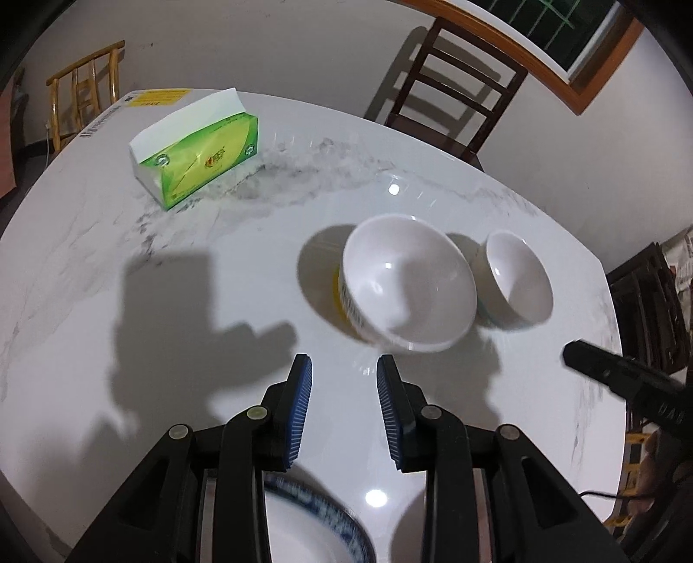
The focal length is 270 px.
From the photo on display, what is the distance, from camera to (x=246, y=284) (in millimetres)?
222

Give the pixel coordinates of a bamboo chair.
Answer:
(85,93)

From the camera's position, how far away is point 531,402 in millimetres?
250

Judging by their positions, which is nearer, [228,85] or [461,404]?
[461,404]

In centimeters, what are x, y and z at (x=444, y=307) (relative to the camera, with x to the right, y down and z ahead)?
(8.9, 1.2, 22.8)

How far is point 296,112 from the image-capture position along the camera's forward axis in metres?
0.36

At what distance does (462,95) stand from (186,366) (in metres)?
0.97

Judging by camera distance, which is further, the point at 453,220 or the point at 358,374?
the point at 453,220

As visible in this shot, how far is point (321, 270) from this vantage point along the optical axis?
0.25 meters

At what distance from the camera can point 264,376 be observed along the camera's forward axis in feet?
0.64

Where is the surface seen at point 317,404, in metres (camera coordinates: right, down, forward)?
(-0.022, 0.087, 0.197)

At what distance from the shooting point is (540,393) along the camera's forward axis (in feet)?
0.85

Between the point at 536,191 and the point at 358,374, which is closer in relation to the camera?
the point at 358,374

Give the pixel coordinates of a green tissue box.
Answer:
(197, 163)

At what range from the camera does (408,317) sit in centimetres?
24.3

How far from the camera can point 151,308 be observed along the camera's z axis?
18.8cm

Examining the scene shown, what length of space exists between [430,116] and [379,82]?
23.7 cm

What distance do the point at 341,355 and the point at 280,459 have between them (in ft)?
0.52

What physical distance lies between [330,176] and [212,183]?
142 millimetres
